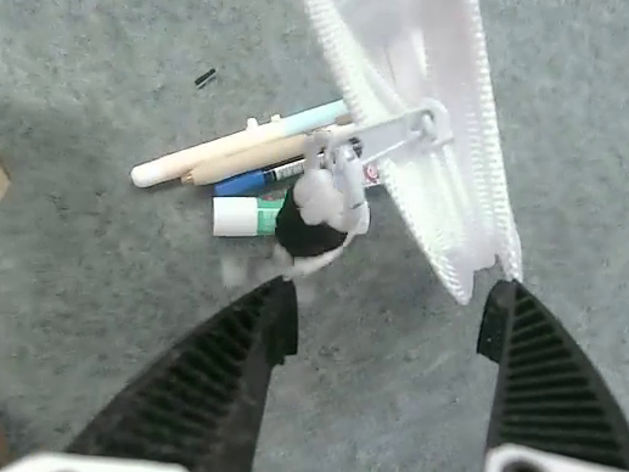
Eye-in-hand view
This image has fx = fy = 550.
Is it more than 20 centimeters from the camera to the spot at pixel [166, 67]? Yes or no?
Yes
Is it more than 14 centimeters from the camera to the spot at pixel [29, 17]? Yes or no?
Yes
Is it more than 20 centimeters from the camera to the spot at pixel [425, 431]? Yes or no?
Yes
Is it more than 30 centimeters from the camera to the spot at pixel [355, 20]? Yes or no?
No
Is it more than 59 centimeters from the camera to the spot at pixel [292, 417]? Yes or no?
No
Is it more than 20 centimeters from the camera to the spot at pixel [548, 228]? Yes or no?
Yes
